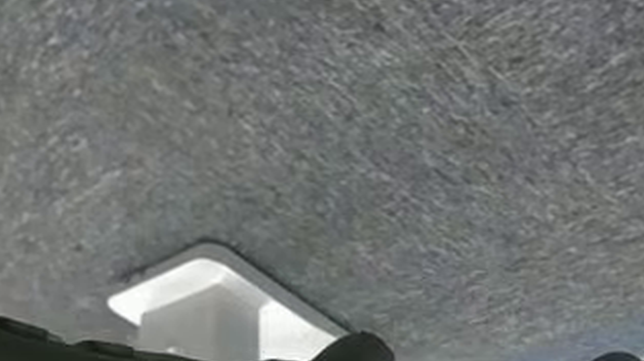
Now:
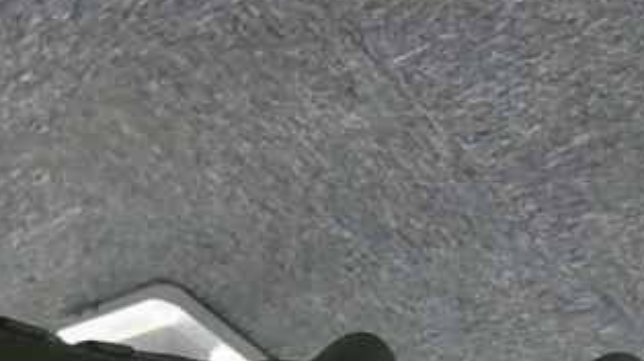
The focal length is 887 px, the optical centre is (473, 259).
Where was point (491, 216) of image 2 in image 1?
[530, 147]
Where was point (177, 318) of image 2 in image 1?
[224, 277]
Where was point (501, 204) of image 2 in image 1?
[540, 133]
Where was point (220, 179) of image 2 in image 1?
[254, 130]
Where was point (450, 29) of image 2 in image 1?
out of view
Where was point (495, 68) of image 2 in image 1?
out of view
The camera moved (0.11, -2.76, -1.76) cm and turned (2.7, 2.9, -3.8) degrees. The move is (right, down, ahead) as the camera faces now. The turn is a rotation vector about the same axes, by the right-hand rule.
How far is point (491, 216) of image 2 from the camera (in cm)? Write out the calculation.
Same point in image 1: (530, 147)
Lens distortion: small
Corrected for the turn = (530, 147) rotated by (-2.7, -2.9, 3.8) degrees = (491, 192)
Parallax in y = 192 − 216 = -24 px
Pixels from centre = 192 − 259 = -67 px
Depth = (focal length × move down − pixels from centre × move ahead) / parallax = (887 × (-2.76) − (-67) × (-1.76)) / (-24) = (-2448.12 − 117.92) / (-24) = -2566.04 / (-24) = 106.9 cm
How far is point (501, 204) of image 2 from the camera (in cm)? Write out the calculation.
Same point in image 1: (540, 133)
Lens distortion: small
Corrected for the turn = (540, 133) rotated by (-2.7, -2.9, 3.8) degrees = (502, 179)
Parallax in y = 179 − 204 = -25 px
Pixels from centre = 179 − 259 = -80 px
Depth = (focal length × move down − pixels from centre × move ahead) / parallax = (887 × (-2.76) − (-80) × (-1.76)) / (-25) = (-2448.12 − 140.8) / (-25) = -2588.92 / (-25) = 103.6 cm
